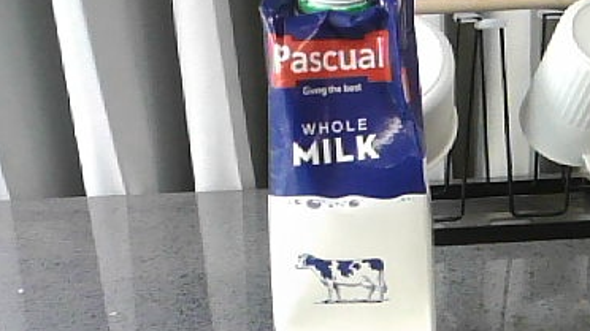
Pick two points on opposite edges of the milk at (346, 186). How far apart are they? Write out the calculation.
Real size: about 6.5 cm
Opposite edges: (268, 189), (425, 183)
Apparent size = sqrt((425 - 268)^2 + (189 - 183)^2) = 157 px
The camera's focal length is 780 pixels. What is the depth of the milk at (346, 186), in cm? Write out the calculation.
Depth = focal length * real size / apparent size = 780 * 6.5 / 157 = 32.3 cm
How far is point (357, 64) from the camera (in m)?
0.311
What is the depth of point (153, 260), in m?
0.582
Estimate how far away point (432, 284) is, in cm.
33.7
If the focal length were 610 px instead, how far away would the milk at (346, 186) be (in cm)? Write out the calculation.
Depth = focal length * real size / apparent size = 610 * 6.5 / 157 = 25.3 cm
